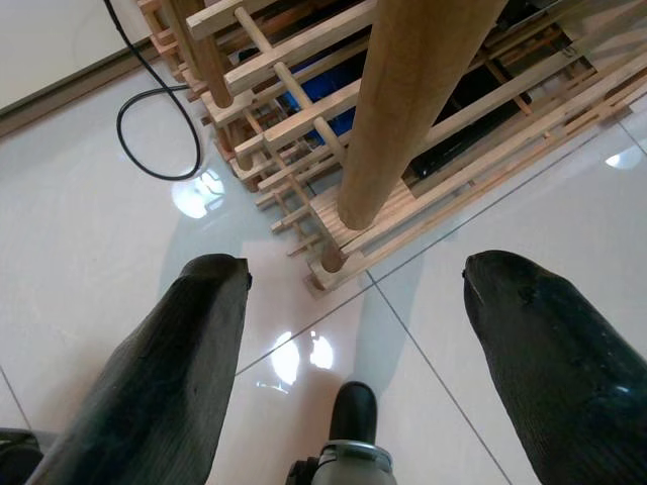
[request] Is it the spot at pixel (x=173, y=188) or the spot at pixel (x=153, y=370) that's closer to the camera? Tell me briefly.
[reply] The spot at pixel (x=153, y=370), it seems.
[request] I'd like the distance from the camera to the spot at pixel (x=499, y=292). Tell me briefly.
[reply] 82mm, roughly.
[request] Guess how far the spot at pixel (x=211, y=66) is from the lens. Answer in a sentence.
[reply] Its depth is about 358mm.
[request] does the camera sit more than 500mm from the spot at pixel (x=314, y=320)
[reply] Yep
